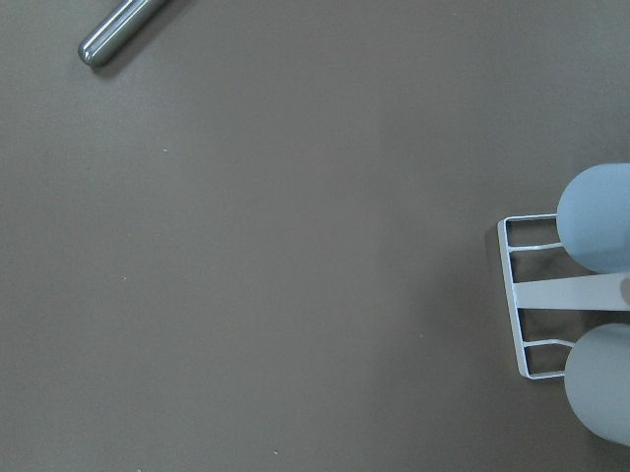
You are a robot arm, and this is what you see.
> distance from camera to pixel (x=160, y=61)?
Pixel (x=160, y=61) sits about 41.6 cm away.
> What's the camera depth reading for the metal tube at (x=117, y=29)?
Its depth is about 40.7 cm.
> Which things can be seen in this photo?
A shiny metal rod and a white wire rack with two rounded, pale cup-like objects are on a plain surface.
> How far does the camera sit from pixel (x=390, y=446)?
Around 36.4 cm.
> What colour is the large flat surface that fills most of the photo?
grey
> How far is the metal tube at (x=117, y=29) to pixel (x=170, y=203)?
The distance is about 16.4 cm.
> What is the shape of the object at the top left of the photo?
long rod with a rounded end
